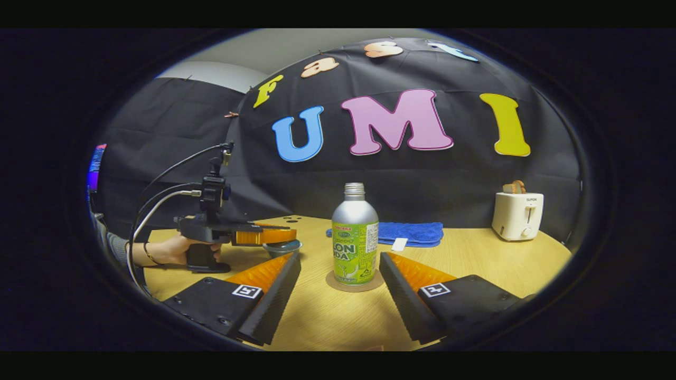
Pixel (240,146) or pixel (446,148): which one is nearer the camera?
pixel (446,148)
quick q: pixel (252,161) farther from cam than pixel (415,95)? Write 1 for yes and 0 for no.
1
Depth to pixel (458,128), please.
34cm
